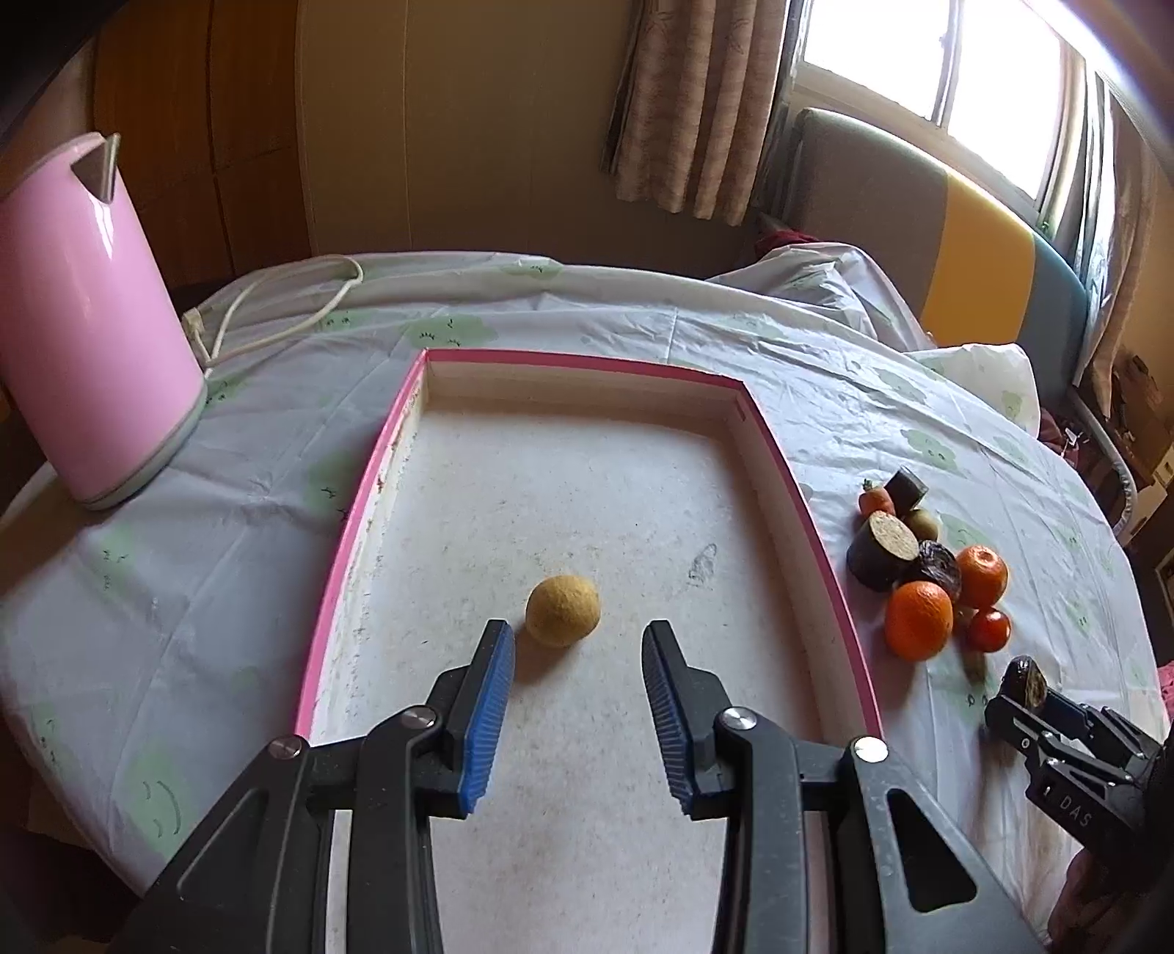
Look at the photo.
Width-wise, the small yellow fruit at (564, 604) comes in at 1.0 inches.
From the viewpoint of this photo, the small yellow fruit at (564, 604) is 5.9 inches away.
